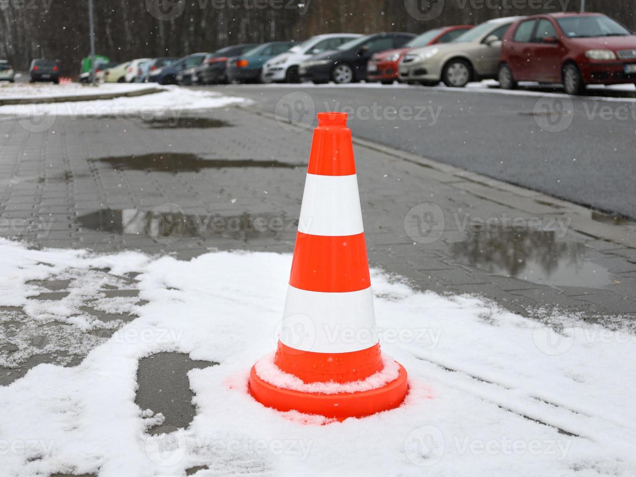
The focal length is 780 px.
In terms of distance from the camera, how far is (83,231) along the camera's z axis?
5546mm

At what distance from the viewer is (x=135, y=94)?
68.6ft

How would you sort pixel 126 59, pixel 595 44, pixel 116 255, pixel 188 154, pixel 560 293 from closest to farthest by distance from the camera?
pixel 560 293 < pixel 116 255 < pixel 188 154 < pixel 595 44 < pixel 126 59

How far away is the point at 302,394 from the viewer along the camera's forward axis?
8.88 feet

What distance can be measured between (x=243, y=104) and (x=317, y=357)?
14.6 metres

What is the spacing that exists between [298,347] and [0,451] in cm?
102

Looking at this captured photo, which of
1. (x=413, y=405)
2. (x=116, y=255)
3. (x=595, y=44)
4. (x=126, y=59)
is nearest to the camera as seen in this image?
(x=413, y=405)

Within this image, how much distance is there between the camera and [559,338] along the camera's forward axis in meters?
3.46

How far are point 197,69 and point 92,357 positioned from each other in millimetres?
29269

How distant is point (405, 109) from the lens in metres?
13.8

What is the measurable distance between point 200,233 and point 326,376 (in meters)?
2.95

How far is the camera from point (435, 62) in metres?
18.4

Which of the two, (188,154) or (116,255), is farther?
(188,154)

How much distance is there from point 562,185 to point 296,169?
2.81 meters

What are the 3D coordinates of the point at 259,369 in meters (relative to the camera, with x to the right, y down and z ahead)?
(-0.22, 0.48, 2.89)

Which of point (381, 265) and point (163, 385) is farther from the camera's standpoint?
point (381, 265)

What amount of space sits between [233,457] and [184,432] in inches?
9.5

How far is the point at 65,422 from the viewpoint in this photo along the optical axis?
2.62m

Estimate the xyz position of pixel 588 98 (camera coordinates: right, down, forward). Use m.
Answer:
(4.82, -2.49, 13.91)

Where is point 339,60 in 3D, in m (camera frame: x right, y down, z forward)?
(0.63, -5.13, 22.57)

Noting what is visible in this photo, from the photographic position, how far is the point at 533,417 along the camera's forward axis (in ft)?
8.70

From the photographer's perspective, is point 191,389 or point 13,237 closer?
point 191,389

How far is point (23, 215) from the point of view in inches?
240
